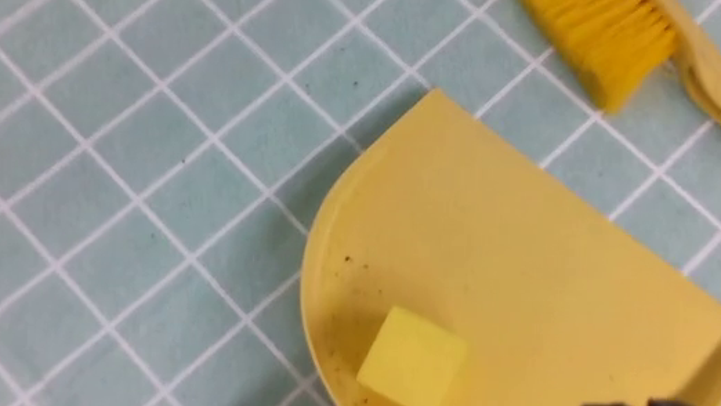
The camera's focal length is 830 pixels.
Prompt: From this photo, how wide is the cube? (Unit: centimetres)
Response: 3.8cm.

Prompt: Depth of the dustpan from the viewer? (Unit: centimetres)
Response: 39.3cm.

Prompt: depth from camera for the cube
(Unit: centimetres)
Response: 36.4cm.

